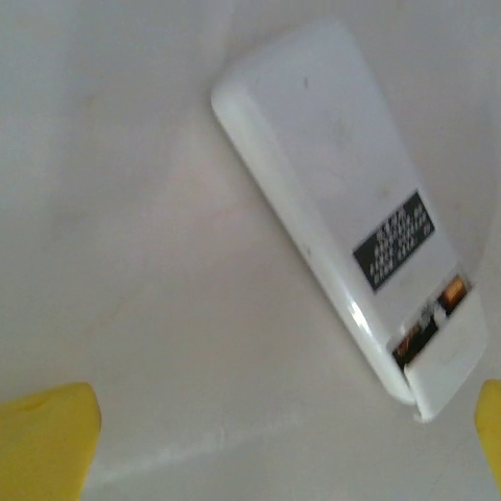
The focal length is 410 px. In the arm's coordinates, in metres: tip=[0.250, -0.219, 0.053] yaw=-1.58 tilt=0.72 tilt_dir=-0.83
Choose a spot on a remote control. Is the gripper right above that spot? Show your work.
Remote control: pixel (332, 177)
Going straight down, the gripper lands at: (219, 365)
Offset right in the image ≈ 0.029 m
Offset up in the image ≈ 0.057 m
Image right, in the arm's axes = (cos(yaw), sin(yaw)) = (cos(-1.58), sin(-1.58)) = (-0.009, -1.000)
Image up, in the arm's axes = (-sin(yaw), cos(yaw)) = (1.000, -0.009)
Move = offset right × image right + offset up × image up = 0.029 × (-0.009, -1.000) + 0.057 × (1.000, -0.009) = (0.057, -0.030) m
New position = tip + move = (0.250, -0.219) + (0.057, -0.030) = (0.307, -0.249) m
Length of the move = √(0.057² + (-0.030)²) = 0.064 m
Lined up (within 0.02 m)? 0.064 ≥ 0.02, so no
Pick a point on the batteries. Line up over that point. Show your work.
Batteries: pixel (451, 291)
Going straight down, the gripper lands at: (219, 365)
Offset right in the image ≈ 0.087 m
Offset up in the image ≈ 0.019 m
Image right, in the arm's axes = (cos(yaw), sin(yaw)) = (cos(-1.58), sin(-1.58)) = (-0.009, -1.000)
Image up, in the arm's axes = (-sin(yaw), cos(yaw)) = (1.000, -0.009)
Move = offset right × image right + offset up × image up = 0.087 × (-0.009, -1.000) + 0.019 × (1.000, -0.009) = (0.018, -0.087) m
New position = tip + move = (0.250, -0.219) + (0.018, -0.087) = (0.268, -0.306) m
Length of the move = √(0.018² + (-0.087)²) = 0.089 m
Lined up to begin with (within 0.02 m)? 0.089 ≥ 0.02, so no
